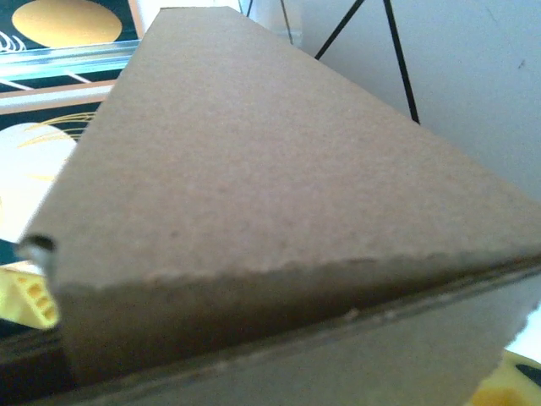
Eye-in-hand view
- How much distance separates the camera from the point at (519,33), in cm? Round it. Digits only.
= 9
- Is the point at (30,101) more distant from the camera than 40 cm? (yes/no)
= Yes
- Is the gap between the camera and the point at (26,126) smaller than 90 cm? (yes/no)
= Yes
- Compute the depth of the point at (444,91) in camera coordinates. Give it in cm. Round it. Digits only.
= 12
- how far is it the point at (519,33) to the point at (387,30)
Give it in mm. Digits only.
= 57
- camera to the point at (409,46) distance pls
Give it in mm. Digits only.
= 126
